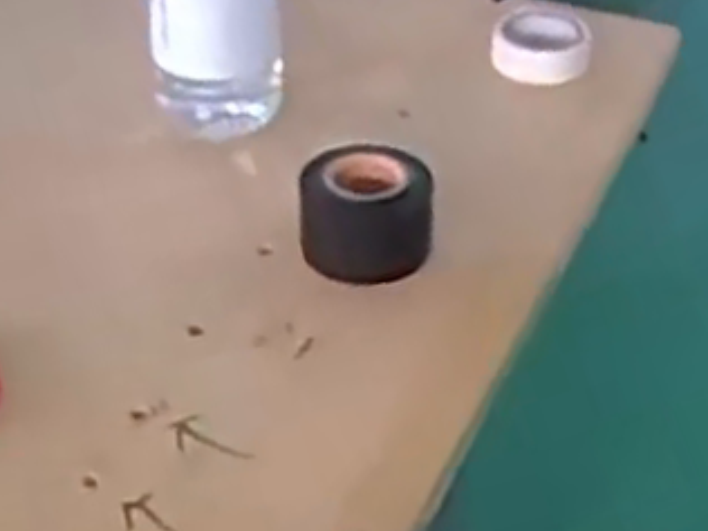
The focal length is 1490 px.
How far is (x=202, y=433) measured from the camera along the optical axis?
583mm

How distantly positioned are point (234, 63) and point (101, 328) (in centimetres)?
18.2

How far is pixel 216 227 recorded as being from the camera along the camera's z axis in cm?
69.5

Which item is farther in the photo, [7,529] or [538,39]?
[538,39]

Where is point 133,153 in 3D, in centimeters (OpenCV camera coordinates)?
(-11.4, -5.8, 77.0)

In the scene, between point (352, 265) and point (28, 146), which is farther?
point (28, 146)

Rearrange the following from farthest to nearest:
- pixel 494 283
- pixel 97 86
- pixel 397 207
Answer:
pixel 97 86 > pixel 494 283 > pixel 397 207

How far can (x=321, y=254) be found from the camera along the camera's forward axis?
2.179ft

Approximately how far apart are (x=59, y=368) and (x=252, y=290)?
99 millimetres

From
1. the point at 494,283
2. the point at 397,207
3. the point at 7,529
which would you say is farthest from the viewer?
the point at 494,283

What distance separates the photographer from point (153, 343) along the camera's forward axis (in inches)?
24.55

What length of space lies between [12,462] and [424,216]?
21.0 cm

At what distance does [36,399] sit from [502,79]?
35.8 cm

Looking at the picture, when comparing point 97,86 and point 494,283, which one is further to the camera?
point 97,86

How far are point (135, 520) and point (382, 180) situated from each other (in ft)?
0.669

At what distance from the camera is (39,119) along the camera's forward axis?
811mm

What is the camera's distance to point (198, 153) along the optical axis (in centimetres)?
76.9

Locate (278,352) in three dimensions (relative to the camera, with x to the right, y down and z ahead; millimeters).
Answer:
(-32, 37, 627)

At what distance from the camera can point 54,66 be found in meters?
0.822

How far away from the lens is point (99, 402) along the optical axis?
594 mm

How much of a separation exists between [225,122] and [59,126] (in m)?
0.093

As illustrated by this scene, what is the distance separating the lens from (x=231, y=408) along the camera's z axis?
1.948 ft

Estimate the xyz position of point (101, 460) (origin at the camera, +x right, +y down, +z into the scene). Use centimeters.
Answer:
(-9.6, 7.4, 57.0)
